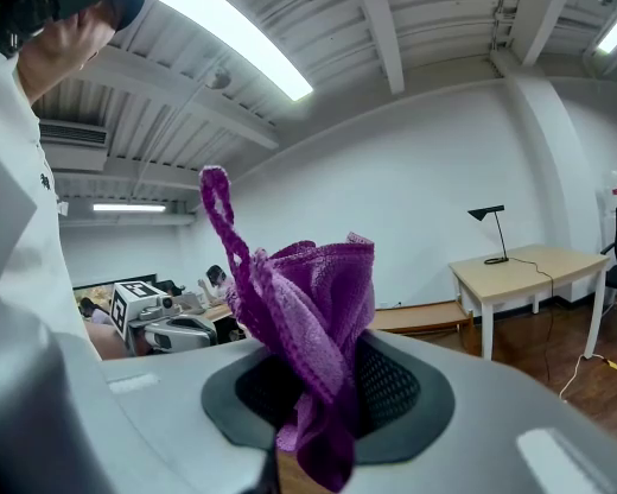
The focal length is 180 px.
What distance is point (287, 179) from the camera at (m)? Answer in JSON. -> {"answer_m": 2.24}
What is the distance between the camera and the shelf seen at (425, 317) (m)? Answer in JSON. -> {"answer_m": 0.80}
What's the straight distance from point (309, 115) over to the shelf seen at (425, 317) (m)? Answer in JSON. -> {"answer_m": 2.33}
How far away does point (326, 163) sit from the point where this was shot (m)? Answer in JSON. -> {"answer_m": 1.96}
Find the real distance, not the image one, between point (209, 128) and point (287, 179). (Unit: m) Answer in JSON. -> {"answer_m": 1.18}
What's the distance from my viewpoint to point (228, 109) (m)? Answer in JSON. -> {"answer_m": 1.45}
I'd like to know the distance between point (228, 109) and point (180, 208). (Unit: m) Answer in JSON. -> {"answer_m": 2.91}
What's the camera depth reading for point (309, 115) (m)? Answer in JSON. -> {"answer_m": 1.87}
